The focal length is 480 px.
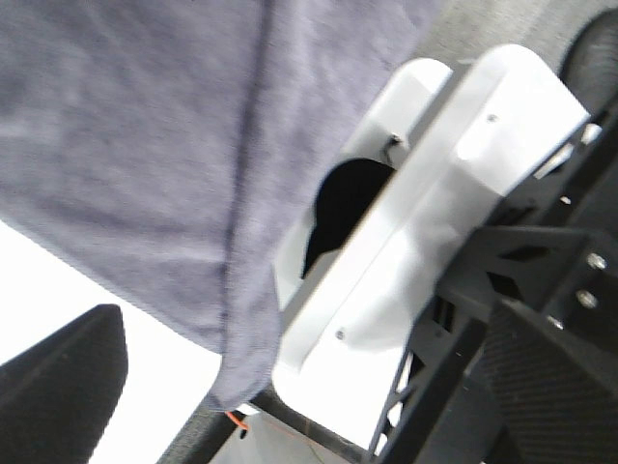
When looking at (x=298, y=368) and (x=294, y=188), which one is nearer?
(x=294, y=188)

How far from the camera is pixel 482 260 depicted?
1.479ft

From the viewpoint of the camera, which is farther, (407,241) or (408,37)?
(407,241)

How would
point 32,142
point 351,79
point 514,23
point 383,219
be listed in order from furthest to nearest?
point 514,23 → point 383,219 → point 351,79 → point 32,142

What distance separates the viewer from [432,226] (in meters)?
0.521

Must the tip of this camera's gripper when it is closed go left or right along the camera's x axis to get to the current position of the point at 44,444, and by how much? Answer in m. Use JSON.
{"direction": "left", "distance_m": 0.046}

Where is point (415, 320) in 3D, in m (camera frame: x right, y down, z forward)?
(0.124, 0.125, 0.545)

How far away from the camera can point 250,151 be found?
0.871 feet

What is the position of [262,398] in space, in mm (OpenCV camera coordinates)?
(-121, 505, 1289)

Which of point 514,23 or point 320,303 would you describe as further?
point 514,23

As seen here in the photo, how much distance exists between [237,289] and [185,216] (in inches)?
2.09

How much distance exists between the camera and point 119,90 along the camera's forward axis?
239 millimetres

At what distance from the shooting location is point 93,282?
0.256 metres

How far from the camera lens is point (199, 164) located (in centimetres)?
26.1

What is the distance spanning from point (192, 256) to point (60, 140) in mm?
89

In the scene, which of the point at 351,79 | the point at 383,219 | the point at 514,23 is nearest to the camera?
the point at 351,79

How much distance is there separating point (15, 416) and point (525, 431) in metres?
0.099

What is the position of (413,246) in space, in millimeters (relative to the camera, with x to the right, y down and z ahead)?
(117, 39, 522)

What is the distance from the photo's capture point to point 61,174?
23.9cm

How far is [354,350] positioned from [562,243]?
276 mm

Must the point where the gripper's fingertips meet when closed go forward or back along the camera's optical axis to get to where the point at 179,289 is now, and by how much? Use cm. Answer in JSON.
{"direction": "forward", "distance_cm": 15.1}

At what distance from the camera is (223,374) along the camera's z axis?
0.296m

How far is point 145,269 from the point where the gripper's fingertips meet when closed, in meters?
0.168

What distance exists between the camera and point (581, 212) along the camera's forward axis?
37.7cm

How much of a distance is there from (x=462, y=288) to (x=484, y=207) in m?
0.121

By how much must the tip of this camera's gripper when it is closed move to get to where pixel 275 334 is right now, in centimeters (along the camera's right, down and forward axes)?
(-2.1, 5.2, 20.2)
